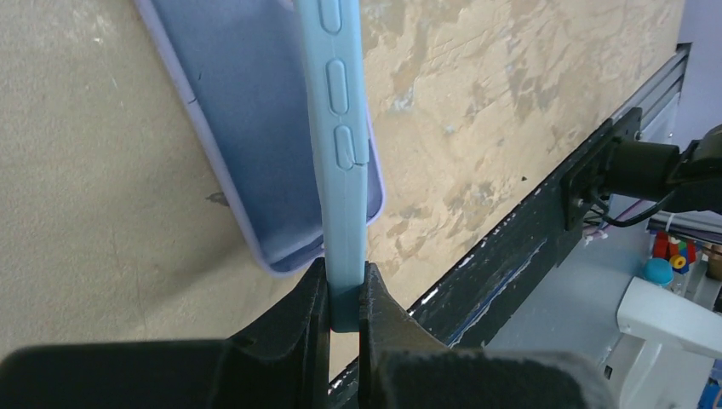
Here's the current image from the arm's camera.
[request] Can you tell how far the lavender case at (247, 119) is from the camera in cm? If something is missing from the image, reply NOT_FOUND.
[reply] 14.9
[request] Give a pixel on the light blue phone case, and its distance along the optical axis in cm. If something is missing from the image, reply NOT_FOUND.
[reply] (339, 128), 8.3 centimeters
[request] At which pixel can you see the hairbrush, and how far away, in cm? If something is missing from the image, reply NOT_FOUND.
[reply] NOT_FOUND
